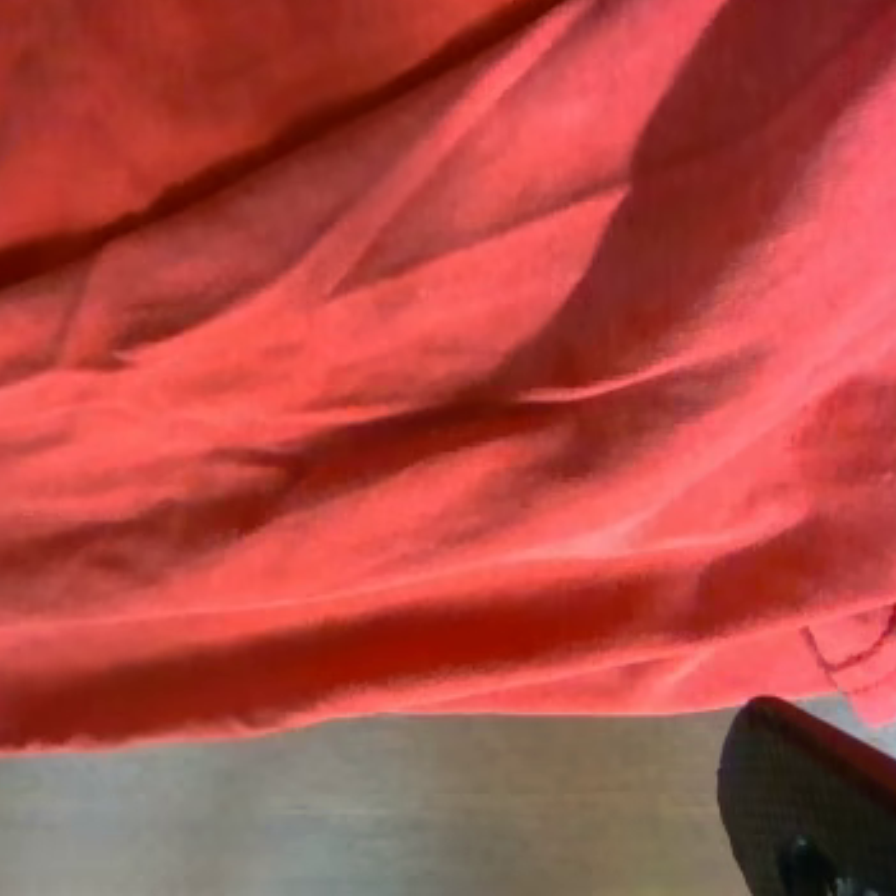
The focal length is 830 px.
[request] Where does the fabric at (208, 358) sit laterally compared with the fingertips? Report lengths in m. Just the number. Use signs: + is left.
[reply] 0.03
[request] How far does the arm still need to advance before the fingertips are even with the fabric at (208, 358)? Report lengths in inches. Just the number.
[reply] 3
